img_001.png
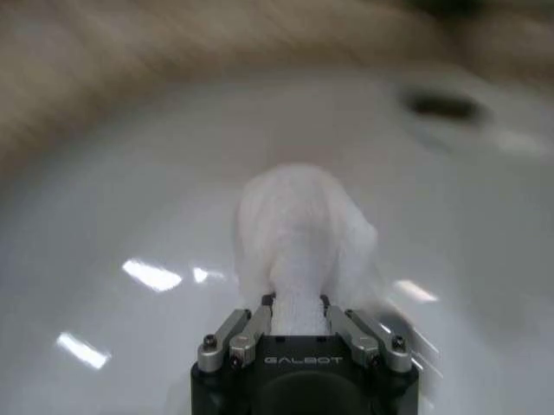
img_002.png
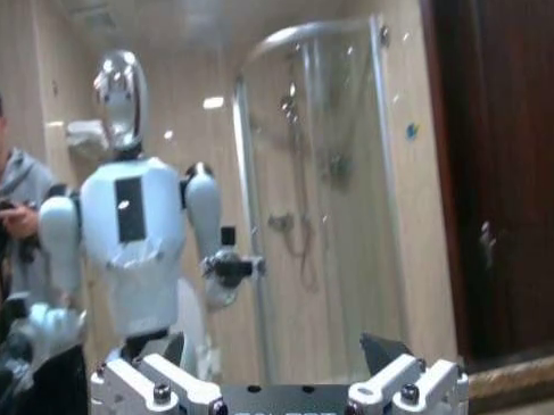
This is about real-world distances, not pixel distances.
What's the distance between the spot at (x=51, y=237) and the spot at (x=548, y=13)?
About 1.606 metres.
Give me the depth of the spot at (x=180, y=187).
About 1.163 metres.
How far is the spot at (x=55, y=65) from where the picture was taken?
About 2.031 metres.
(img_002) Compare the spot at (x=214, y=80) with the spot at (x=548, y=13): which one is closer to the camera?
The spot at (x=548, y=13).
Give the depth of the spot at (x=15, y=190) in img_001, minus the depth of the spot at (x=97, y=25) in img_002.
-2.178 metres.
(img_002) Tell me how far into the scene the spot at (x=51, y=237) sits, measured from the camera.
About 1.050 metres.
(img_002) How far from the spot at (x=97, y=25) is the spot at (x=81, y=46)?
About 0.158 metres.
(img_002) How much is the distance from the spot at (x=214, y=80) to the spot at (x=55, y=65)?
About 1.027 metres.
